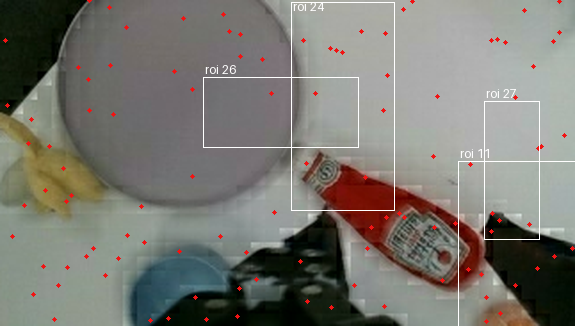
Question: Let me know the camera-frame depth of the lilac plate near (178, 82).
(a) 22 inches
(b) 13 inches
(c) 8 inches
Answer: (a) 22 inches

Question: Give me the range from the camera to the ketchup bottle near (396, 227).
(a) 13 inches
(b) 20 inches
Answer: (b) 20 inches

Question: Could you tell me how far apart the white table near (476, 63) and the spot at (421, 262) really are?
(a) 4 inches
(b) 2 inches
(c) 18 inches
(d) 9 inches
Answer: (d) 9 inches

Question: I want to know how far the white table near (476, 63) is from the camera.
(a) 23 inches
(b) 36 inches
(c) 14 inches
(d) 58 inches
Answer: (a) 23 inches

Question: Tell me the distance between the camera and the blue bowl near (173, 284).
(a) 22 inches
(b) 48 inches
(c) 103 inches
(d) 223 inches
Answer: (a) 22 inches

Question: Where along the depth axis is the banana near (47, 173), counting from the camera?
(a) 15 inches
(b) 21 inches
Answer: (b) 21 inches

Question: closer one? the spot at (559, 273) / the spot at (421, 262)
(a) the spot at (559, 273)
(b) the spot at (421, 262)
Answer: (a) the spot at (559, 273)

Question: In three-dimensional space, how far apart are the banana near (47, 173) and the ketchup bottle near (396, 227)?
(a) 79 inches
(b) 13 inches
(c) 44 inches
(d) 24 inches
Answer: (b) 13 inches

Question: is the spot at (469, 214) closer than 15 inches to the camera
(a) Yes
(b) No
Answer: (b) No

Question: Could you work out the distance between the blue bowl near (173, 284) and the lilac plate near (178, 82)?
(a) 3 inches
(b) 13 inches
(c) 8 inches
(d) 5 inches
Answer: (c) 8 inches

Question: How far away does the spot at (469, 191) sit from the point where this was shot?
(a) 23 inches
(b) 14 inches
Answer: (a) 23 inches

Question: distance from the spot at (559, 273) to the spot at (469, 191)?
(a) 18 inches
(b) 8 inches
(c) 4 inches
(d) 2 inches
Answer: (a) 18 inches

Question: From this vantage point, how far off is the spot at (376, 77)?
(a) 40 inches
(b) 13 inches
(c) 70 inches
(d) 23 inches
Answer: (d) 23 inches

